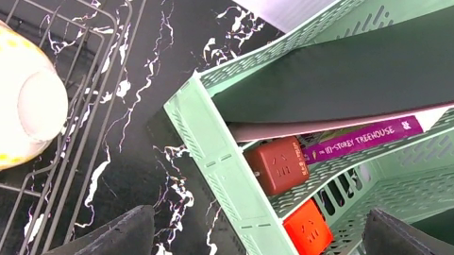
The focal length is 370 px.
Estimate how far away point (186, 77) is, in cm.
43.7
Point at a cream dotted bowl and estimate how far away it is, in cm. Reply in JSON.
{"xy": [8, 91], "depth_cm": 23.7}
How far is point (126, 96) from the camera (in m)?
0.40
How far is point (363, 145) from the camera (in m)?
0.38
